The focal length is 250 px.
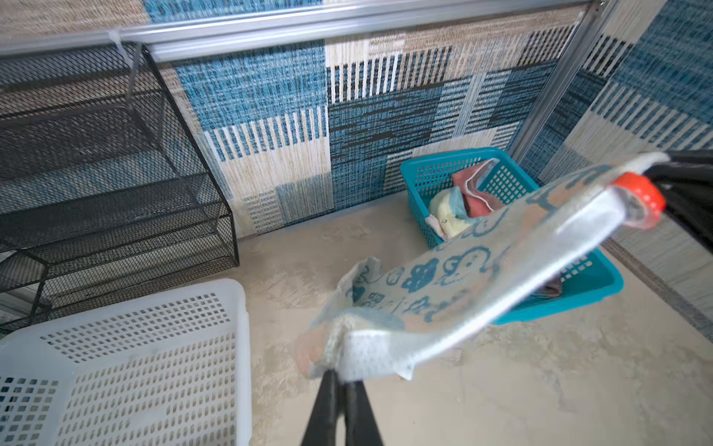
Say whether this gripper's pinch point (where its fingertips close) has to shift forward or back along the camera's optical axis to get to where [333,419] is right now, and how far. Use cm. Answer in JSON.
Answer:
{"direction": "back", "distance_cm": 2.8}

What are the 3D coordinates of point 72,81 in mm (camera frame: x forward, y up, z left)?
(282, 141, 306)

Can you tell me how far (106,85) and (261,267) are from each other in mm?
361

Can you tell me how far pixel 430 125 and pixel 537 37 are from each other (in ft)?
0.833

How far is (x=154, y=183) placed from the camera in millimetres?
436

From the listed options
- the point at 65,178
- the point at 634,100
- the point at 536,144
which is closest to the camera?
the point at 65,178

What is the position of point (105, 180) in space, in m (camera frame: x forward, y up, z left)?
(0.406, 0.053, 0.385)

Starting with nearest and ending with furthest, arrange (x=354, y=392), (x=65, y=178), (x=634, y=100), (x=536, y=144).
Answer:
(x=354, y=392), (x=65, y=178), (x=634, y=100), (x=536, y=144)

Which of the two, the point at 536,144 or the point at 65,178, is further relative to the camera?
the point at 536,144

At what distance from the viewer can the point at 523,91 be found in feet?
1.985

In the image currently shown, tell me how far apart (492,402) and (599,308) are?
29.0 centimetres

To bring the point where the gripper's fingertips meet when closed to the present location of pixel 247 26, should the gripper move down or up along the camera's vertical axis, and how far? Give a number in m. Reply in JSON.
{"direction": "up", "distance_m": 0.269}

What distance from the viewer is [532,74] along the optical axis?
57.7cm

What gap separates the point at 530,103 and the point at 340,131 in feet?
1.704

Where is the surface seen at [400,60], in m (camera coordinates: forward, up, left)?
(0.444, 0.257, -0.103)

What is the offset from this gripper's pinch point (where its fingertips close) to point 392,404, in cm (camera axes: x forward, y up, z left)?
(29.5, -22.5, -7.9)

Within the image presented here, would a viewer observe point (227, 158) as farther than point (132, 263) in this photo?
No

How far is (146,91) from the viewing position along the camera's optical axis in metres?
0.306

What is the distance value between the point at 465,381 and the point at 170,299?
0.486 meters

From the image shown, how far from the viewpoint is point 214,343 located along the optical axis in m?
0.438

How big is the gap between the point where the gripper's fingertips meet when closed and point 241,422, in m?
0.290

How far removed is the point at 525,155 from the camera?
2.402 ft

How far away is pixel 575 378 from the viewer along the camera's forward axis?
16.06 inches

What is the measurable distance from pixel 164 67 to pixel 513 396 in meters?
0.680

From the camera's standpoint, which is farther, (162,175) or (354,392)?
(162,175)

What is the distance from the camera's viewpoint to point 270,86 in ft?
1.308

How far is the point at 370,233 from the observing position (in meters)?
0.585
